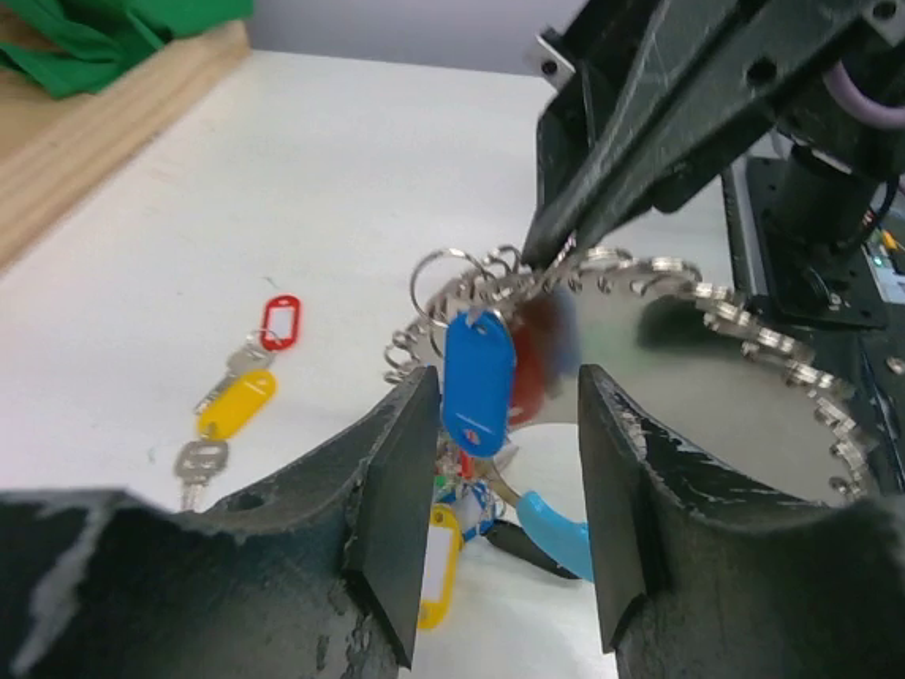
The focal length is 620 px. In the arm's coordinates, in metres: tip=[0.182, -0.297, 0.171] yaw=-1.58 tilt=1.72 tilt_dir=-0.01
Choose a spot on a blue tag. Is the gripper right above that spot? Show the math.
Blue tag: at (480, 361)
Going straight down, the gripper lands at: (507, 424)
Gap right in the picture ≈ -0.006 m
Gap up in the picture ≈ 0.010 m
Picture right, in the arm's axes = (cos(yaw), sin(yaw)) = (cos(-1.58), sin(-1.58)) = (-0.009, -1.000)
Picture up, in the arm's axes = (-sin(yaw), cos(yaw)) = (1.000, -0.009)
Move = gap right × picture right + gap up × picture up = -0.006 × (-0.009, -1.000) + 0.010 × (1.000, -0.009) = (0.010, 0.006) m
Target = tip + move = (0.182, -0.297) + (0.010, 0.006) = (0.192, -0.291) m
Length of the move = √(0.010² + 0.006²) = 0.012 m
Lined up (within 0.02 m)? 0.012 < 0.02, so yes
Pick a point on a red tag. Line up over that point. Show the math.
Red tag: at (282, 314)
Going straight down, the gripper lands at: (507, 424)
Gap right in the picture ≈ -0.146 m
Gap up in the picture ≈ 0.188 m
Picture right, in the arm's axes = (cos(yaw), sin(yaw)) = (cos(-1.58), sin(-1.58)) = (-0.009, -1.000)
Picture up, in the arm's axes = (-sin(yaw), cos(yaw)) = (1.000, -0.009)
Move = gap right × picture right + gap up × picture up = -0.146 × (-0.009, -1.000) + 0.188 × (1.000, -0.009) = (0.189, 0.144) m
Target = tip + move = (0.182, -0.297) + (0.189, 0.144) = (0.371, -0.153) m
Length of the move = √(0.189² + 0.144²) = 0.238 m
Already lined up (within 0.02 m)? 0.238 ≥ 0.02, so no
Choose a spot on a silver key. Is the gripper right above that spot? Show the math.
Silver key: at (201, 458)
Going straight down, the gripper lands at: (507, 424)
Gap right in the picture ≈ -0.159 m
Gap up in the picture ≈ 0.082 m, ignoring height (the point only appears below the landing spot because of the viewpoint)
Picture right, in the arm's axes = (cos(yaw), sin(yaw)) = (cos(-1.58), sin(-1.58)) = (-0.009, -1.000)
Picture up, in the arm's axes = (-sin(yaw), cos(yaw)) = (1.000, -0.009)
Move = gap right × picture right + gap up × picture up = -0.159 × (-0.009, -1.000) + 0.082 × (1.000, -0.009) = (0.083, 0.158) m
Target = tip + move = (0.182, -0.297) + (0.083, 0.158) = (0.265, -0.139) m
Length of the move = √(0.083² + 0.158²) = 0.178 m
Lined up (within 0.02 m)? 0.178 ≥ 0.02, so no
